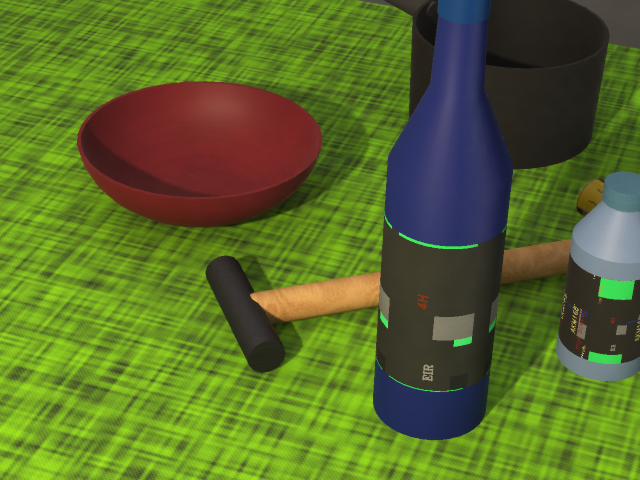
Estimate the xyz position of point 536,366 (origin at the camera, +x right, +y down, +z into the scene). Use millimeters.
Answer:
(151, 88, 1046)

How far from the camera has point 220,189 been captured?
1.228 metres

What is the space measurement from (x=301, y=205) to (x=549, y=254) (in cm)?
21.3

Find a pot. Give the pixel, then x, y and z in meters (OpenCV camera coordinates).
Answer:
(528, 98), at (0.172, -0.117, 1.241)

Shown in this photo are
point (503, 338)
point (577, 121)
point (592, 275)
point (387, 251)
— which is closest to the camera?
point (387, 251)

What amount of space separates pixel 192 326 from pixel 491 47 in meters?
0.474

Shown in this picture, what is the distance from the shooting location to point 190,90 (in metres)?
1.276

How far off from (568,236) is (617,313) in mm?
195

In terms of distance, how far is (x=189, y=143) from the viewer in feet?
4.175

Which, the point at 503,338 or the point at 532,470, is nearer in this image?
the point at 532,470

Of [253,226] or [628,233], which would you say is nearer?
[628,233]

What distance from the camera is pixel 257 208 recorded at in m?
1.143

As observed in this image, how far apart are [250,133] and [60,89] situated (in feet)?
0.705

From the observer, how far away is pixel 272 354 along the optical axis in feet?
3.362

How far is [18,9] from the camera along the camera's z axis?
152.5cm

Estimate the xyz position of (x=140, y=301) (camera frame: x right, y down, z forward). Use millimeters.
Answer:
(-131, 45, 1098)

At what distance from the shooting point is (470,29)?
2.773 feet

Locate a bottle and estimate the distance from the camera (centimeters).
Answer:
[443,242], 89.4 centimeters

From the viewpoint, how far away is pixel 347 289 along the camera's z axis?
107.8cm
